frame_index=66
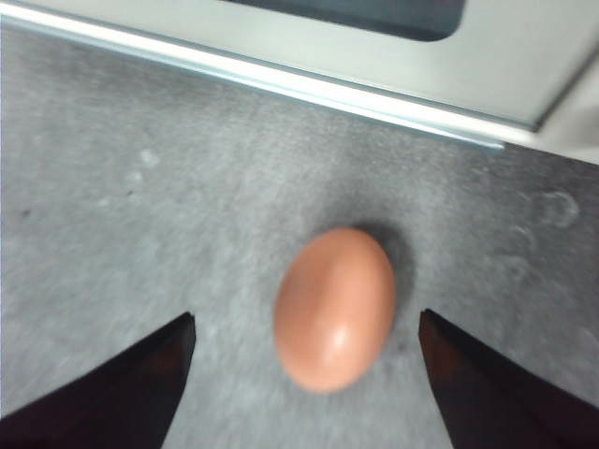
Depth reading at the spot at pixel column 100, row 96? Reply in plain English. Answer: The photo places the spot at pixel column 100, row 96 at a depth of 0.223m.
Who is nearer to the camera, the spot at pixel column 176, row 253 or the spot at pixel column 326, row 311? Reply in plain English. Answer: Between the spot at pixel column 176, row 253 and the spot at pixel column 326, row 311, the one that comes first in depth is the spot at pixel column 326, row 311.
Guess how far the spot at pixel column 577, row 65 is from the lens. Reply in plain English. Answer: The distance between the lens and the spot at pixel column 577, row 65 is 0.110m.
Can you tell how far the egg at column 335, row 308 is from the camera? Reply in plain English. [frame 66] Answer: The egg at column 335, row 308 lies at roughly 0.146m from the camera.
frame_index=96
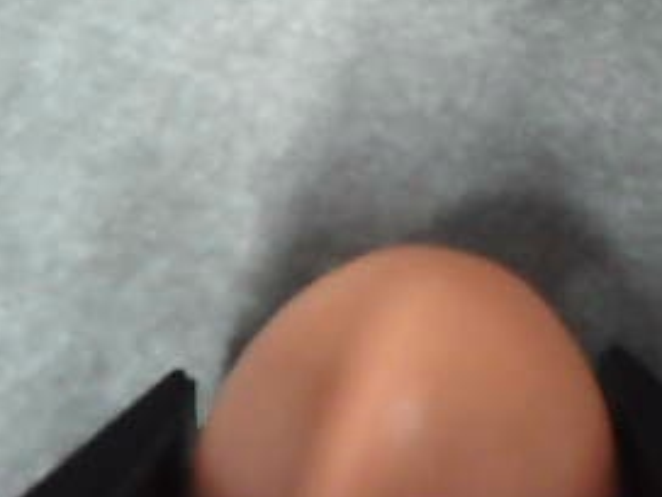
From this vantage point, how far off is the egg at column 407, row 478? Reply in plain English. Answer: In camera coordinates, the egg at column 407, row 478 has a depth of 0.095m.
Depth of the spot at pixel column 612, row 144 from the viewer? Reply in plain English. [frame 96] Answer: Looking through the camera, the spot at pixel column 612, row 144 is about 0.131m away.
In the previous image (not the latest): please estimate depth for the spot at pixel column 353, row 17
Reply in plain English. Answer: The distance between the camera and the spot at pixel column 353, row 17 comes out to 0.127m.
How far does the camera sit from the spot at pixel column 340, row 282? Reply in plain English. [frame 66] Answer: Along the camera's viewing axis, the spot at pixel column 340, row 282 is 0.148m out.
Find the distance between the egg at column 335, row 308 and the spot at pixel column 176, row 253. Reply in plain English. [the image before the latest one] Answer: Straight-line distance, the egg at column 335, row 308 to the spot at pixel column 176, row 253: 0.089m.
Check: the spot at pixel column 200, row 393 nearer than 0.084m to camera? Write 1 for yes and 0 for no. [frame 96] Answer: 0
